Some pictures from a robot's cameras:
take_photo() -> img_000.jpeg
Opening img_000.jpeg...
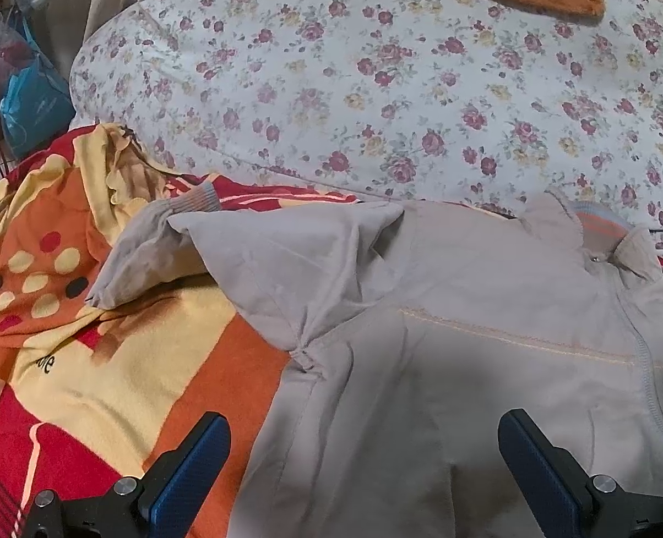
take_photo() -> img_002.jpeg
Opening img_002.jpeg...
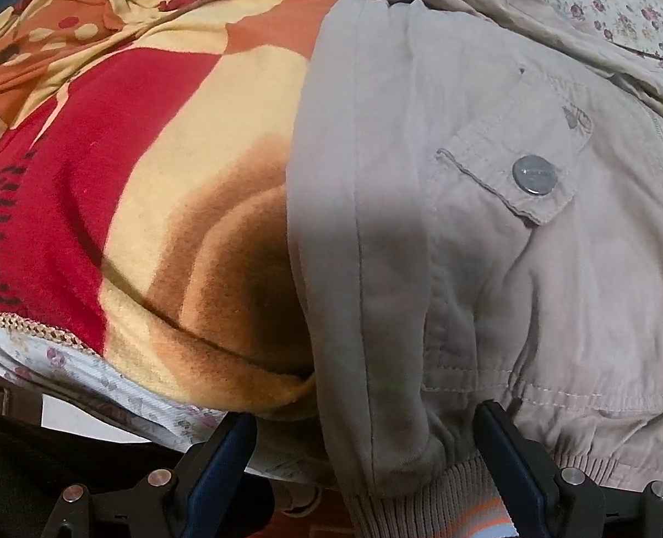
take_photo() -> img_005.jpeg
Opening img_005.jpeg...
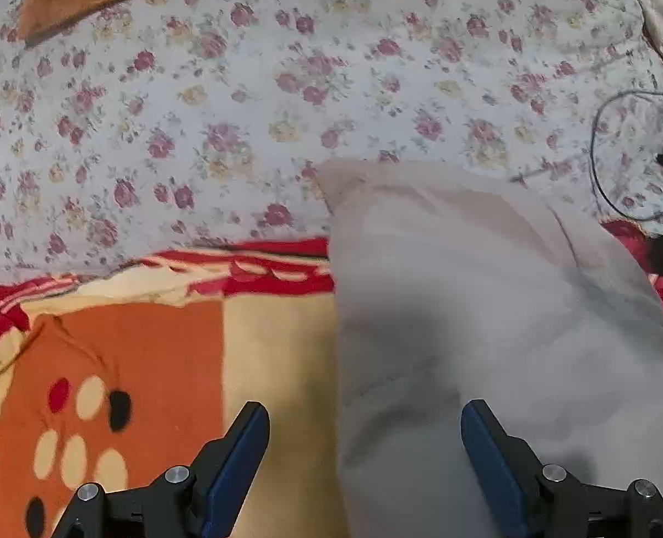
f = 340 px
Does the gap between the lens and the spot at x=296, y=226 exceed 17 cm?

yes

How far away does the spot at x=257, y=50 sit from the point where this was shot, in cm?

28.7 cm

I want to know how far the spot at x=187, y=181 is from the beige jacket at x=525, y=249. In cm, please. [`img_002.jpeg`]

14.3 cm

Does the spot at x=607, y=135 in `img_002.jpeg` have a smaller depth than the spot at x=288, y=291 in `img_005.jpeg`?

yes

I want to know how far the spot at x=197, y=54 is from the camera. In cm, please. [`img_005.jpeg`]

27.7 cm

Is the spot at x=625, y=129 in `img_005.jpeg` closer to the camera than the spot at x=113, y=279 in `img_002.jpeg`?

no

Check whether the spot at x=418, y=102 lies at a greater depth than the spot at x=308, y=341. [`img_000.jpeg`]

yes

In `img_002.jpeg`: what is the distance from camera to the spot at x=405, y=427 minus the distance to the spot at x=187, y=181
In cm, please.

-4.3 cm

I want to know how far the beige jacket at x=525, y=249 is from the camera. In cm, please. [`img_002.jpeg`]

11.8 cm

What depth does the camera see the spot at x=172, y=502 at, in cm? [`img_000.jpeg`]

6.3 cm

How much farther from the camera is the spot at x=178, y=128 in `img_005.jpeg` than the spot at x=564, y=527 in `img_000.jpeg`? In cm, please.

23.6 cm

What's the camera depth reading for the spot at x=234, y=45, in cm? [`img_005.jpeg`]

28.2 cm

